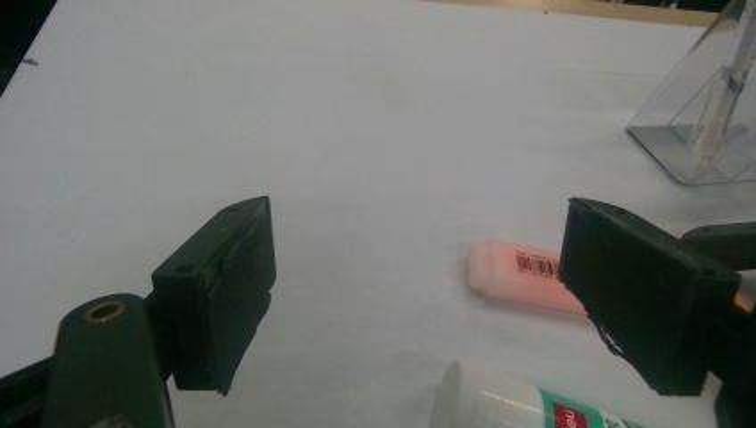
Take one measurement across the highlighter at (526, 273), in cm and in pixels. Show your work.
Real size ≈ 2.4 cm
Endpoints: (521, 304), (532, 248)
Size in pixels = √((532 - 521)² + (304 - 248)²) = 57 px
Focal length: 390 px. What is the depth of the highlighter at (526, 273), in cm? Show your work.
Distance = focal length · real size / size in pixels = 390 · 2.4 / 57 = 16.4 cm
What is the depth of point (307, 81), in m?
0.240
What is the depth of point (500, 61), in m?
0.305
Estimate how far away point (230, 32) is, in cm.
25.9
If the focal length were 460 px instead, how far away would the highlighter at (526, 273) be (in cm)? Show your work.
Distance = focal length · real size / size in pixels = 460 · 2.4 / 57 = 19.4 cm
